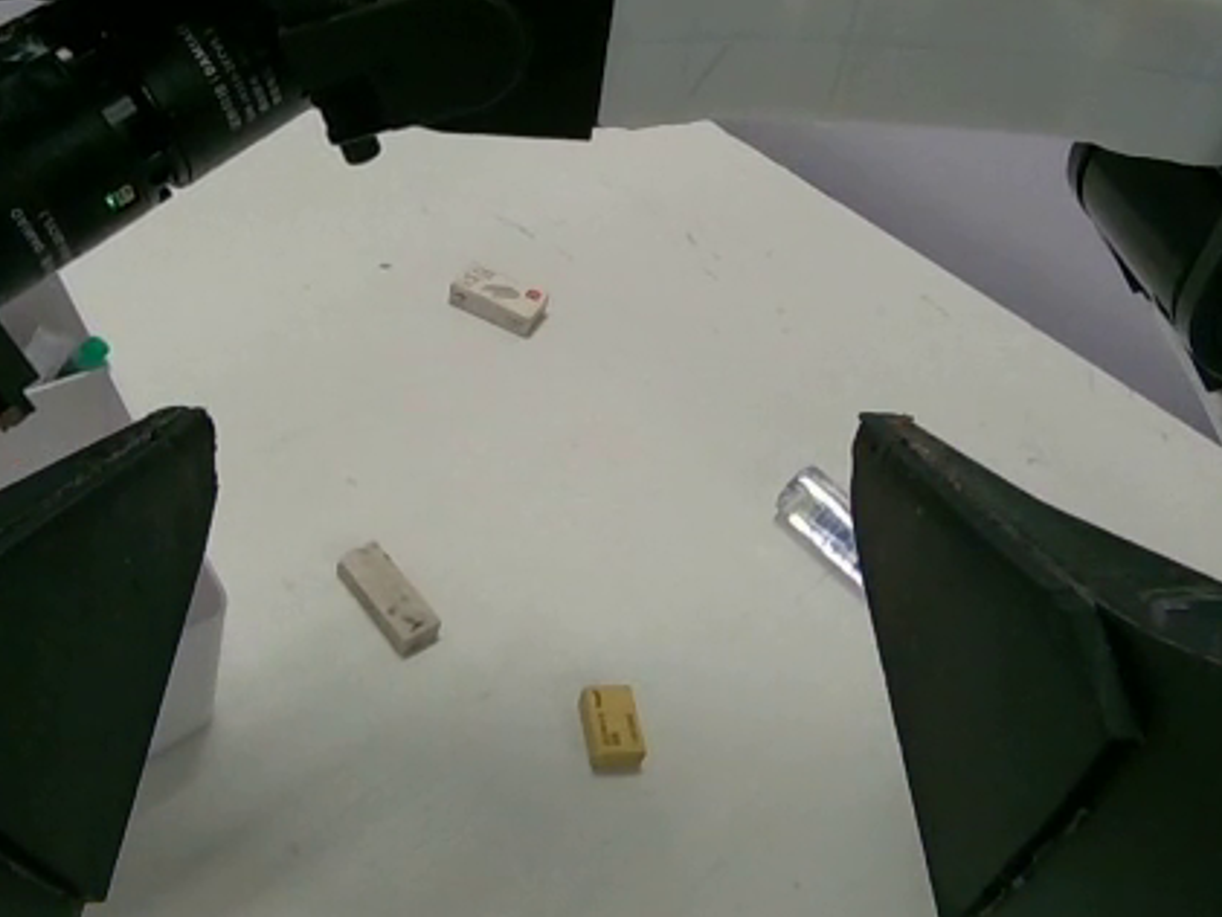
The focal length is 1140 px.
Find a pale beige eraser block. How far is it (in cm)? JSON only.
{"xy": [387, 593], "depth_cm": 51.3}
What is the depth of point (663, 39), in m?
0.277
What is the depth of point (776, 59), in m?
0.286
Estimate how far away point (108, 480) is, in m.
0.117
